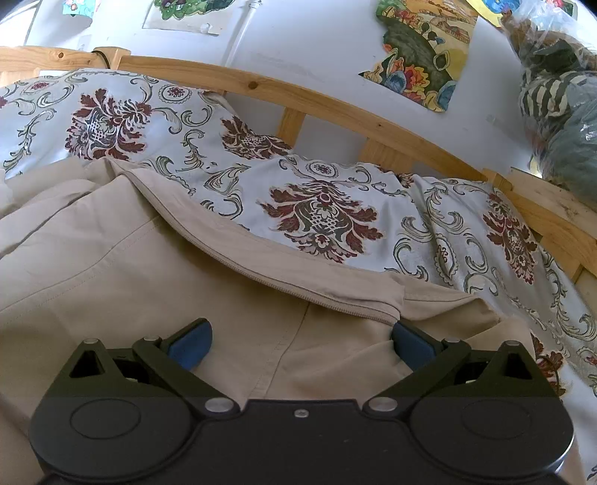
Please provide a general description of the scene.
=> A tan garment lies spread over white fabric decorated with dark red floral motifs and scrolling patterns, in front of a curved wooden rail. Behind the rail is a pale wall with colourful pictures on it, and a clear plastic bag with contents is visible at the upper right. A dark gripper with blue pads reaches in from the bottom of the image.
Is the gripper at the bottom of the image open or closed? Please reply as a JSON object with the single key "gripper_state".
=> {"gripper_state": "open"}
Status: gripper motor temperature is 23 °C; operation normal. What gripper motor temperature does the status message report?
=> The reported gripper motor temperature is 23 °C.
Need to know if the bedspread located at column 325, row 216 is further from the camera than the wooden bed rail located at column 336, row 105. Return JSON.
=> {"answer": false}
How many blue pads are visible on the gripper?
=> There are two blue pads visible on the gripper.
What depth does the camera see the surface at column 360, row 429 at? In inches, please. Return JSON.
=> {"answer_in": 1.9}
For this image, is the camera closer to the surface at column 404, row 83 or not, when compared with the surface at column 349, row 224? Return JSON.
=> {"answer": false}
